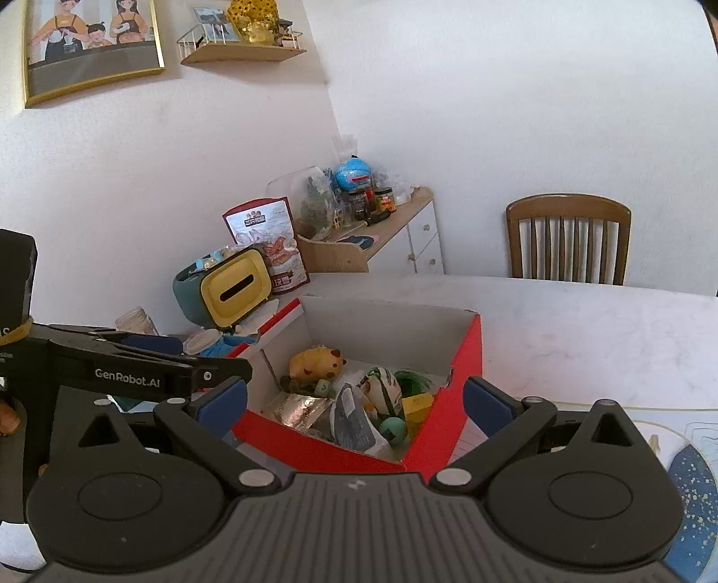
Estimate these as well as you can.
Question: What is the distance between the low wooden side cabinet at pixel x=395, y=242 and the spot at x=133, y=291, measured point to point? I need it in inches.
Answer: 27.8 in

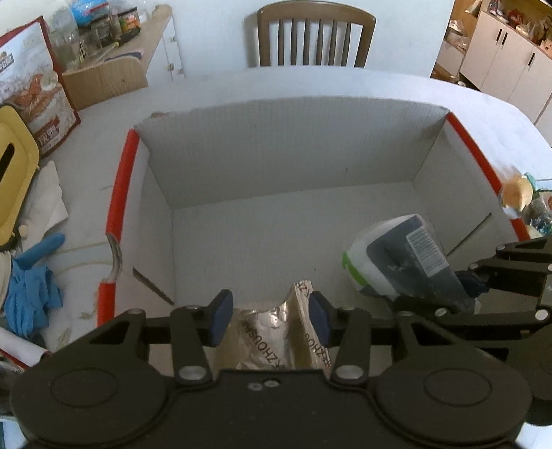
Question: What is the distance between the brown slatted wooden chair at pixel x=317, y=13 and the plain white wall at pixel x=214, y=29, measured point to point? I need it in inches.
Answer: 15.4 in

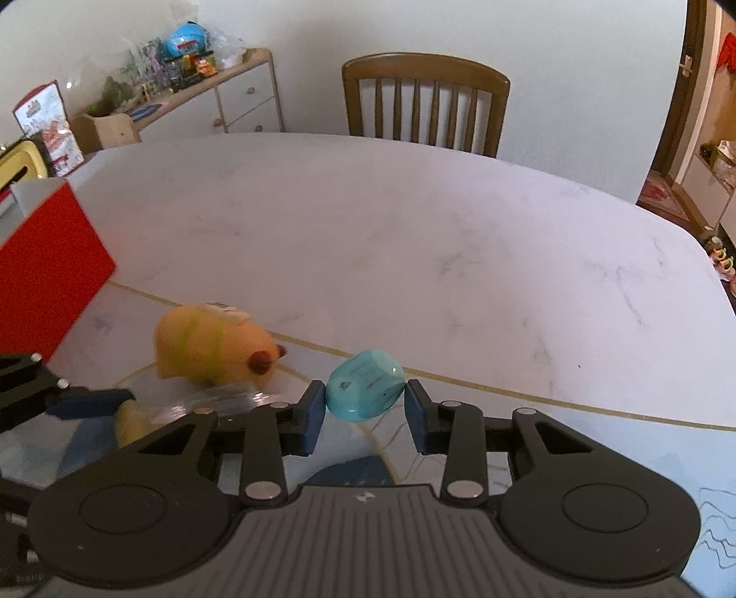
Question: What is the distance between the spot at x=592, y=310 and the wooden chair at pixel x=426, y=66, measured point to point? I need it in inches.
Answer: 31.3 in

